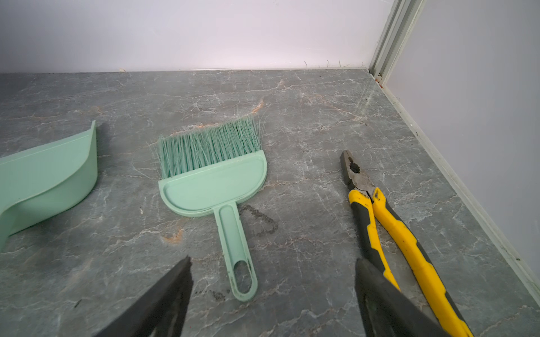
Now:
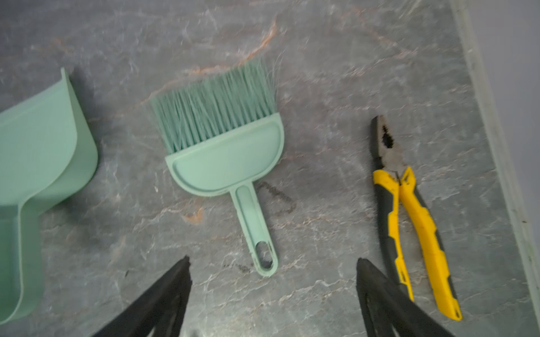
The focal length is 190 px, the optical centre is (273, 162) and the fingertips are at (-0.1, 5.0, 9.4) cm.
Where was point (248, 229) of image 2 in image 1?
[228, 248]
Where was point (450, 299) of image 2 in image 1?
[457, 321]
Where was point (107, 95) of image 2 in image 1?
[122, 139]
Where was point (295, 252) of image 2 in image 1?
[277, 275]
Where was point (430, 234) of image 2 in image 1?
[412, 246]
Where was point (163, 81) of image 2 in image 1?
[171, 131]
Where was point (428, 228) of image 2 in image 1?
[409, 241]
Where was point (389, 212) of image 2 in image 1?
[367, 225]
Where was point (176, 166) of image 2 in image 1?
[166, 188]
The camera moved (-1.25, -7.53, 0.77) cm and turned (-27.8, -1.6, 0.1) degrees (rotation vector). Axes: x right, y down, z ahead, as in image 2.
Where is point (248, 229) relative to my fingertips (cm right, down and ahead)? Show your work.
Same point in image 1: (228, 248)
Lens distortion: small
With the camera's turn undone = (228, 248) rotated by (27.8, 1.6, -0.1) degrees = (237, 150)
Shift in y = 150 - 229 = -79 px
Pixels from centre = 150 - 162 = -12 px
Depth = (focal length × move down - pixels from centre × move ahead) / shift = (190 × (-7.53) - (-12) × 0.77) / (-79) = (-1430.7 - (-9.24)) / (-79) = -1421.46 / (-79) = 18.0 cm
Right of the camera ≈ -2.3 cm
Down from the camera ≈ 6.0 cm
From the fingertips = (right, down, depth) - fingertips = (-2.3, 6.0, 18.0) - (-0.1, 5.0, 9.4) = (-2.2, 1.0, 8.6) cm
Would closing now pinch that exact spot? no
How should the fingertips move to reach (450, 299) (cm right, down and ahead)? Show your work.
Same point in image 1: (457, 321)
Lens distortion: small
With the camera's turn undone = (457, 321) rotated by (27.8, 1.6, -0.1) degrees = (425, 204)
Shift in y = 204 - 299 = -95 px
Pixels from centre = 204 - 162 = 42 px
Depth = (focal length × move down - pixels from centre × move ahead) / shift = (190 × (-7.53) - 42 × 0.77) / (-95) = (-1430.7 - 32.34) / (-95) = -1463.04 / (-95) = 15.4 cm
Right of the camera ≈ 14.4 cm
Down from the camera ≈ 10.5 cm
From the fingertips = (right, down, depth) - fingertips = (14.4, 10.5, 15.4) - (-0.1, 5.0, 9.4) = (14.5, 5.5, 6.0) cm
Would closing now pinch that exact spot? no
